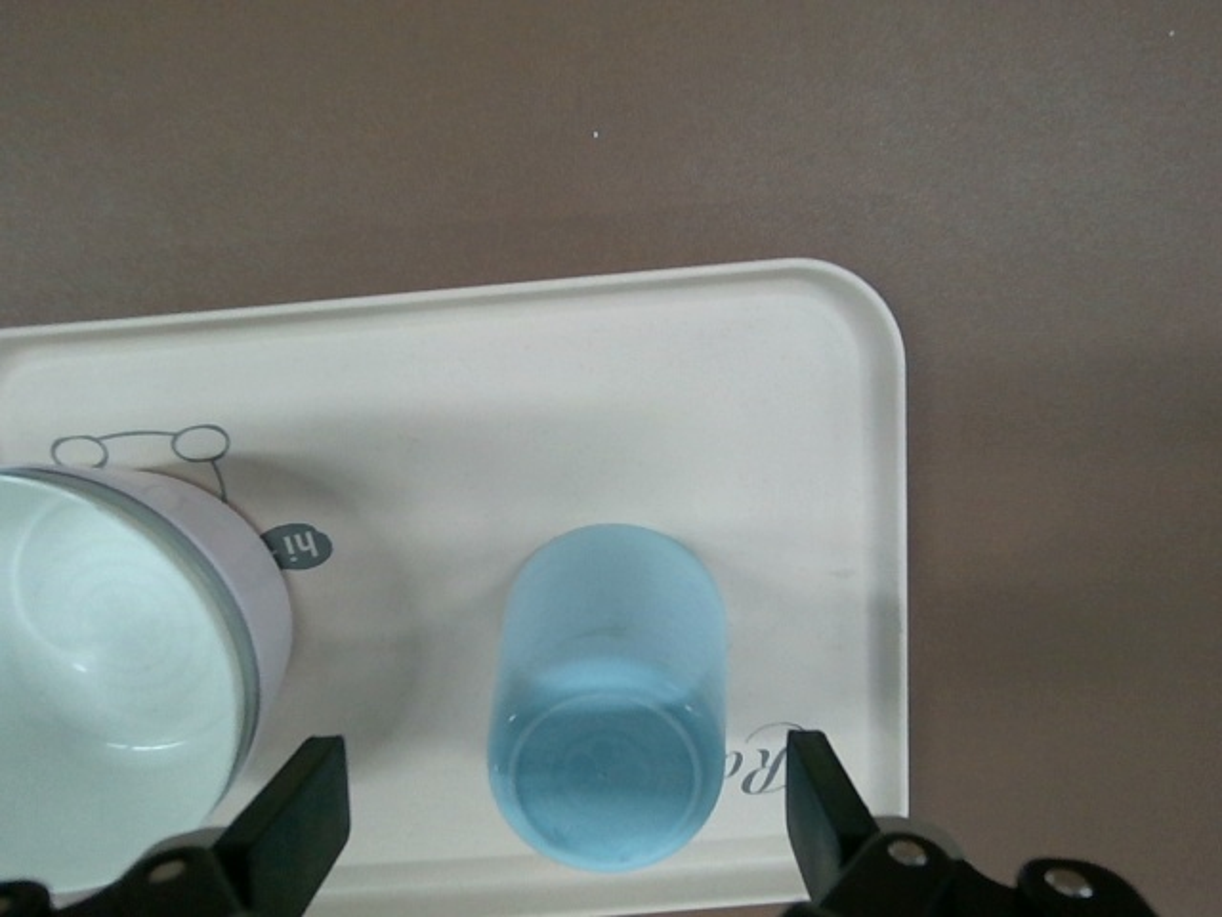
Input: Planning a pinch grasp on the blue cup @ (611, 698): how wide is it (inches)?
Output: Approximately 2.2 inches
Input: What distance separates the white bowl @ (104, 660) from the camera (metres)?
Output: Approximately 0.236 metres
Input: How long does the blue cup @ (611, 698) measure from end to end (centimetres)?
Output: Approximately 10.2 centimetres
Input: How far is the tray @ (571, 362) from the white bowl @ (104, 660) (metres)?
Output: Approximately 0.179 metres
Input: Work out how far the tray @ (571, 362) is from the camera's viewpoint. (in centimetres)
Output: Approximately 23.2 centimetres
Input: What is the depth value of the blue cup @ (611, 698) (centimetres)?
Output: Approximately 16.2 centimetres
